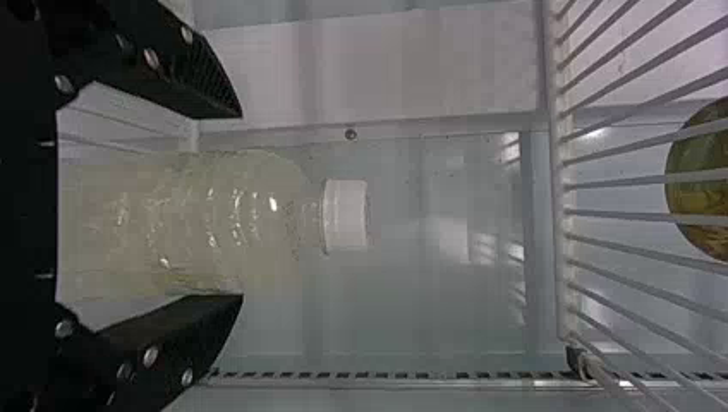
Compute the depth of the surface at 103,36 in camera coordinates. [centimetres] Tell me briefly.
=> In this image, the depth of the surface at 103,36 is roughly 11.1 cm.
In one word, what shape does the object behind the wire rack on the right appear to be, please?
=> Round
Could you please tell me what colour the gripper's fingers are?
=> Mostly black
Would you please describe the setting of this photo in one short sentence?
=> It looks like the inside of a pale, fridge-like cabinet with white wire racks.
